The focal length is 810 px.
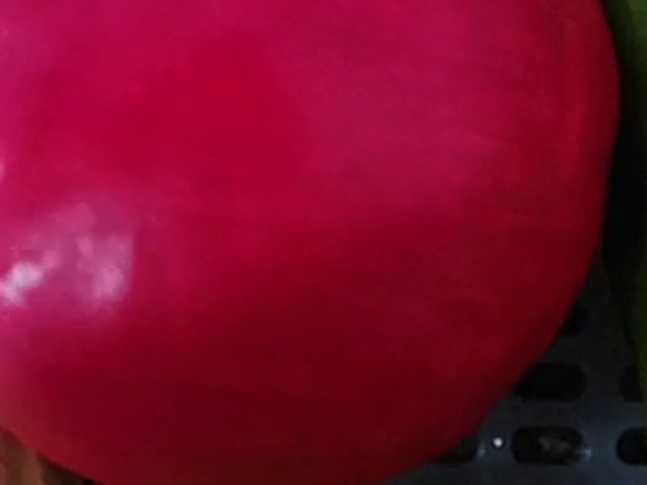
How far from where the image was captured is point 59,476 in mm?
92

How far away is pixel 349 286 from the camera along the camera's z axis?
0.06 metres

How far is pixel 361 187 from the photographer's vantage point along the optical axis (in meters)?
0.06

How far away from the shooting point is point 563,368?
0.11 metres

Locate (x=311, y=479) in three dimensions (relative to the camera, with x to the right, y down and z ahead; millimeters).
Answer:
(-1, 20, 68)

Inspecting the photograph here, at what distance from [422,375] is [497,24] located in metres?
0.03

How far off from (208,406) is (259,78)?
25mm

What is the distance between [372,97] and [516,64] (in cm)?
1.1

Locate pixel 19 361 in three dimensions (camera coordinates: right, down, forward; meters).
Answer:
(-0.024, 0.009, 0.060)

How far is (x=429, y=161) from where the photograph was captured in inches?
2.26

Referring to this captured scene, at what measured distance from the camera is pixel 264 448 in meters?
0.06

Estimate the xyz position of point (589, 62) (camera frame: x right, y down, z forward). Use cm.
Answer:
(2.1, -1.5, 6.3)

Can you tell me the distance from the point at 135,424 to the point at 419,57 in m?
0.04

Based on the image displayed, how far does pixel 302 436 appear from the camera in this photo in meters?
0.06

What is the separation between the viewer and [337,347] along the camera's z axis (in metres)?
0.06

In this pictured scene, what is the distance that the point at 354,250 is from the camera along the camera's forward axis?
5.7cm

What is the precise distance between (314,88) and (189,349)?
21mm
